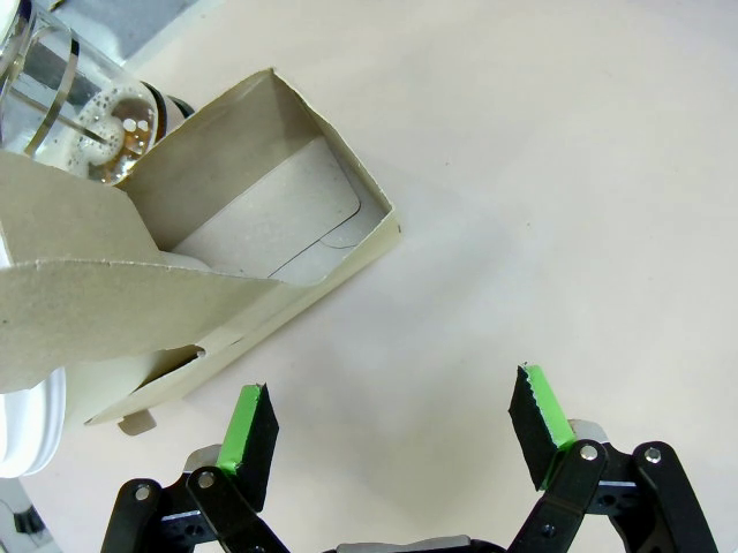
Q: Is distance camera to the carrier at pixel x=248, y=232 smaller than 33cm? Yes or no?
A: yes
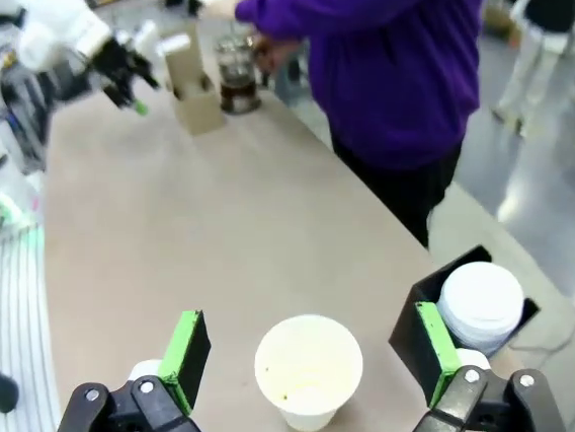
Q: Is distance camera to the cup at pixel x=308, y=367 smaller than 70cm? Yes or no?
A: yes
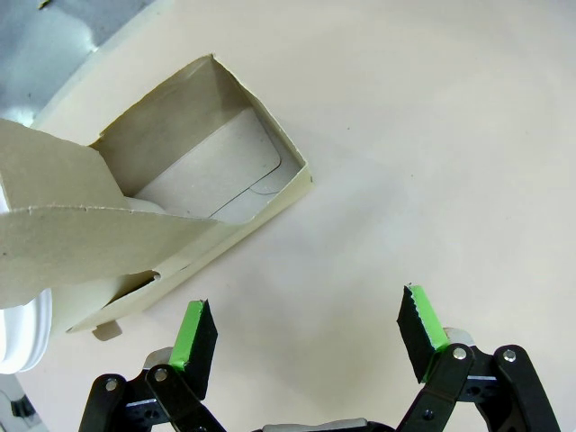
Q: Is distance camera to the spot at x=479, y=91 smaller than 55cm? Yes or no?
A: yes
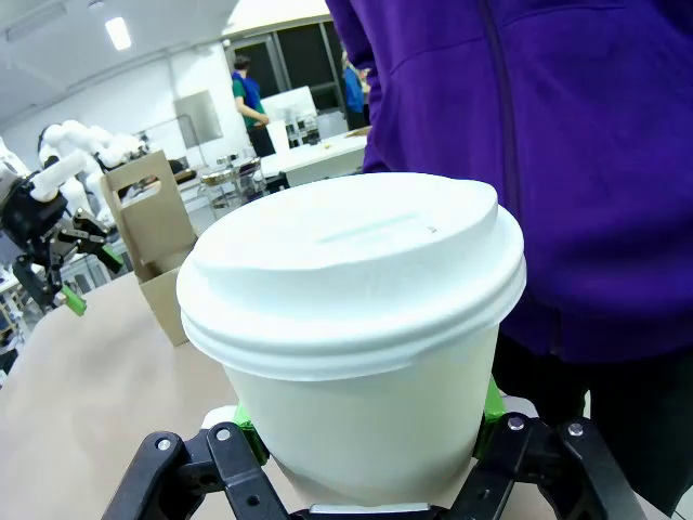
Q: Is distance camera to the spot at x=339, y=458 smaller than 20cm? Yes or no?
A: yes
